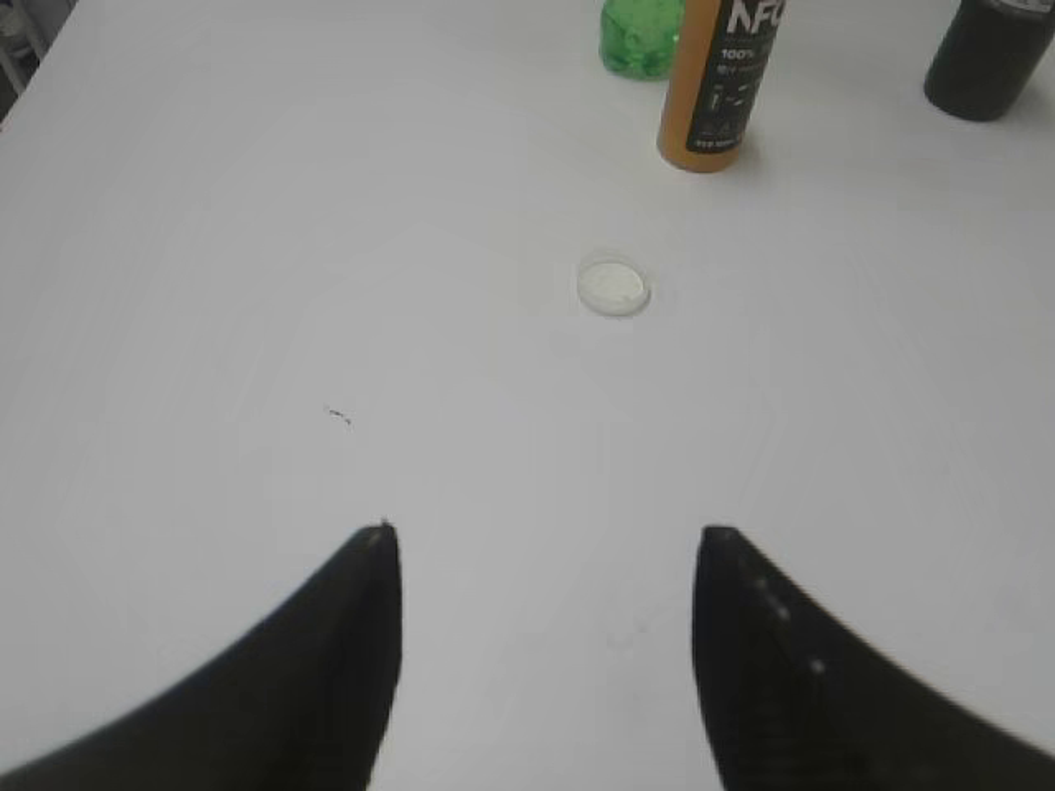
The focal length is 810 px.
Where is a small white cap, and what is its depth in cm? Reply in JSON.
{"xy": [614, 289], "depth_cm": 43.9}
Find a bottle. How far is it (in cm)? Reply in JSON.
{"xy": [727, 33], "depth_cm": 42.0}
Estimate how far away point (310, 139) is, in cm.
49.3
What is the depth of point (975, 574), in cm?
35.1
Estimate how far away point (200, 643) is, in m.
0.314
